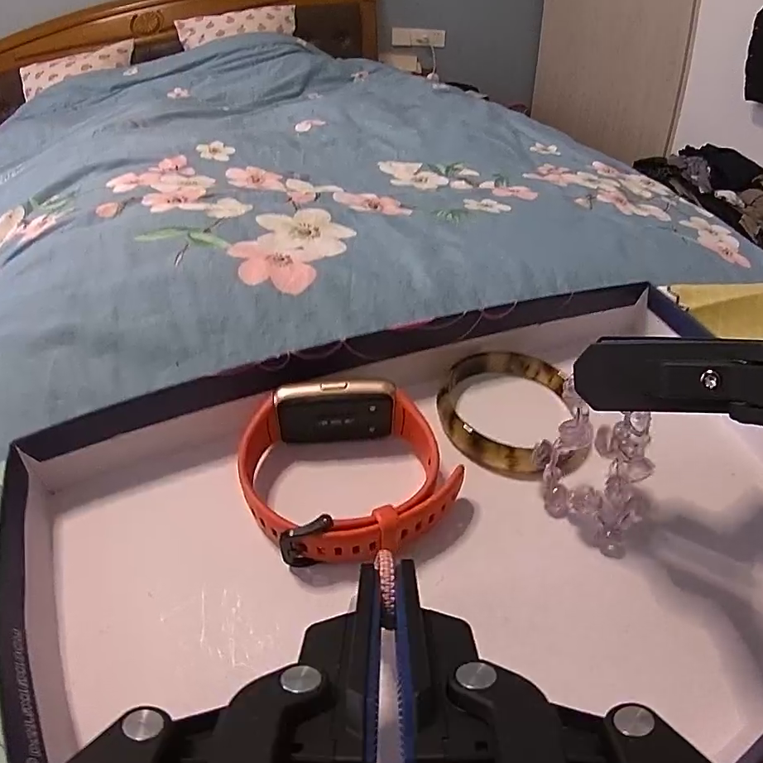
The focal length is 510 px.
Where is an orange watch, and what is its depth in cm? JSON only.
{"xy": [324, 412], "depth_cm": 17.7}
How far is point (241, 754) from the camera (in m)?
0.060
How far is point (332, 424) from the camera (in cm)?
18.0
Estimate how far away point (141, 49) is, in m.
1.269
